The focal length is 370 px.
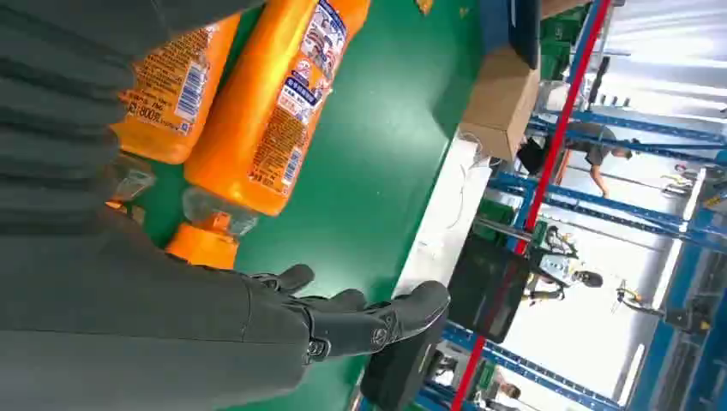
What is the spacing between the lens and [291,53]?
284mm

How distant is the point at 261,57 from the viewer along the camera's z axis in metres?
0.279

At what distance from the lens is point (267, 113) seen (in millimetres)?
281

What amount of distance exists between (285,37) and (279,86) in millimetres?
37

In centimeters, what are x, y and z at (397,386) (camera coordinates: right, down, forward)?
(7.5, 39.8, 82.2)

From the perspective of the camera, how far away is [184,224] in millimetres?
297

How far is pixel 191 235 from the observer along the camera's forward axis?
0.290 m

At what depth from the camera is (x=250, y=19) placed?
30.5cm

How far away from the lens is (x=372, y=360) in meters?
0.842

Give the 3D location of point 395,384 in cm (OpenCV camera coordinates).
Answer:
(7.1, 39.2, 82.1)

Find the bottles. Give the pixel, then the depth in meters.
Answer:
(275,107), 0.284 meters

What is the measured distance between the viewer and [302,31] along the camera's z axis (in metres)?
0.285
